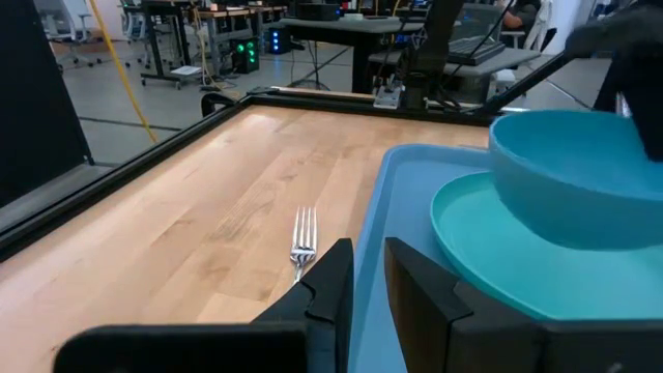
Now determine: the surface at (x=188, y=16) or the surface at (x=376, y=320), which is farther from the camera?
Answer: That's the surface at (x=188, y=16).
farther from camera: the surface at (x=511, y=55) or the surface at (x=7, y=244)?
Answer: The farther one is the surface at (x=511, y=55).
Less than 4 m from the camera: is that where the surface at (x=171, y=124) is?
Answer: yes
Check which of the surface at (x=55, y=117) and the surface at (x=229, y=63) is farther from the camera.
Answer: It's the surface at (x=229, y=63).
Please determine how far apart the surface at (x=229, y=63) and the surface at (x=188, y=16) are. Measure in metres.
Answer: Best guess: 0.79 m.
